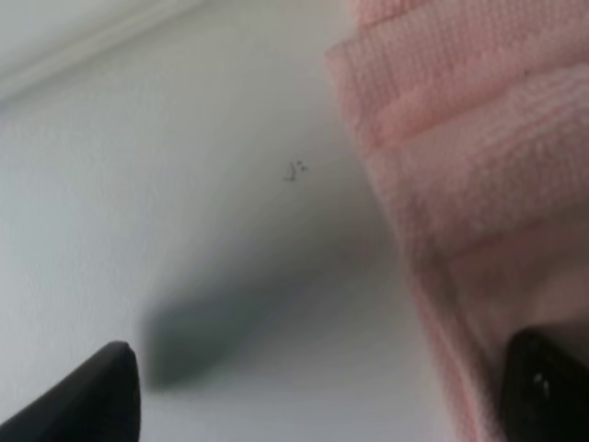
For the log: distance between the surface at column 18, row 247 and the surface at column 536, row 205? -> 10.4 centimetres
Report the depth value at the surface at column 429, row 145. -> 11.0 centimetres
How much distance separates the camera from the surface at column 18, row 247? -> 11.4 centimetres
